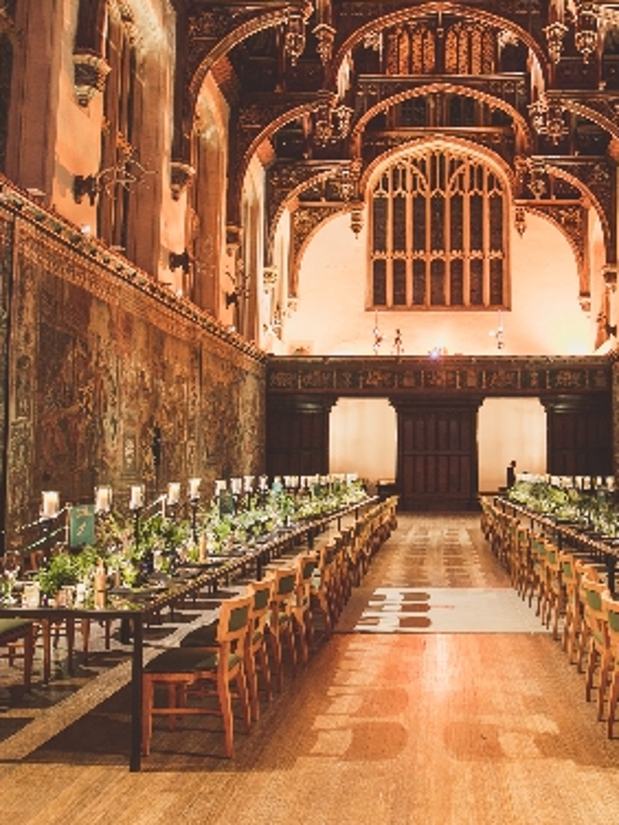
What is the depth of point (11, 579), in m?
6.19
